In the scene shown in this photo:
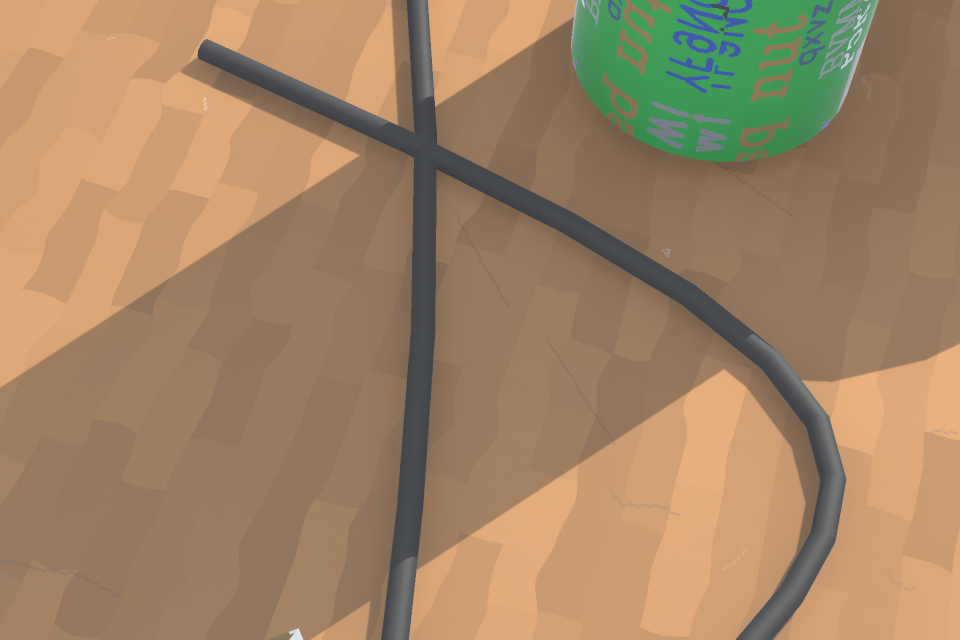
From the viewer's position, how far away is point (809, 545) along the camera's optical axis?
1.063 feet

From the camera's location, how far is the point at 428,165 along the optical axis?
1.218ft

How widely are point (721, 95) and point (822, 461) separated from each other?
7.9 cm

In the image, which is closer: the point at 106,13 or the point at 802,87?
the point at 802,87

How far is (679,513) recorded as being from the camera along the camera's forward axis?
33.2cm

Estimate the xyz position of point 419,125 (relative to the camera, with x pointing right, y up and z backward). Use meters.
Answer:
(-0.013, 0.043, -0.378)

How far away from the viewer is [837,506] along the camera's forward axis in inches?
12.95

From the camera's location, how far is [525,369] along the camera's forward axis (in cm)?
34.9

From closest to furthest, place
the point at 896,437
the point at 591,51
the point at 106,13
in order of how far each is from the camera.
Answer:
the point at 896,437 → the point at 591,51 → the point at 106,13

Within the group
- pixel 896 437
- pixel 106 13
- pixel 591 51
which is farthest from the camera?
pixel 106 13

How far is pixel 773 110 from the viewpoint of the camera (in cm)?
36.2

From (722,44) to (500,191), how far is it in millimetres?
58

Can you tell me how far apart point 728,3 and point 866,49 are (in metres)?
0.08

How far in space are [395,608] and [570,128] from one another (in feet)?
0.41

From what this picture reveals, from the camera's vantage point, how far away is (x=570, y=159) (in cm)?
38.0

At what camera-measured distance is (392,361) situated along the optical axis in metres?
0.35

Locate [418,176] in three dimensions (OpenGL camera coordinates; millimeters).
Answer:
(-13, 31, -370)

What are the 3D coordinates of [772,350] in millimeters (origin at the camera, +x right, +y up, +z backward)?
(60, -6, -348)

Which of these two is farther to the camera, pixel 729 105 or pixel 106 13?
pixel 106 13

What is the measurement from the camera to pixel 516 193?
368 millimetres

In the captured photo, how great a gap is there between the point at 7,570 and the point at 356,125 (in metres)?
0.12

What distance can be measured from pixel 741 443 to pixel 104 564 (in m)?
0.13
